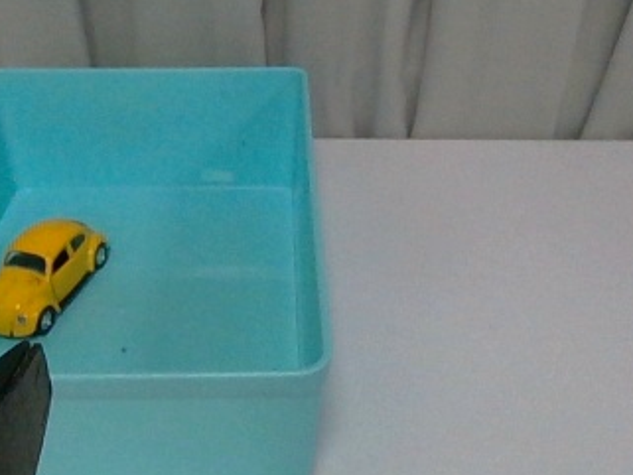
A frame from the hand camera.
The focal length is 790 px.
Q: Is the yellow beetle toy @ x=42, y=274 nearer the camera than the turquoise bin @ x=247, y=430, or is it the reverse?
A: the turquoise bin
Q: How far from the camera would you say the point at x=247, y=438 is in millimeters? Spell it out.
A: three hundred forty-one millimetres
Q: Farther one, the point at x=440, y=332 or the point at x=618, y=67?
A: the point at x=618, y=67
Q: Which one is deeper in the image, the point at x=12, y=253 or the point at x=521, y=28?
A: the point at x=521, y=28
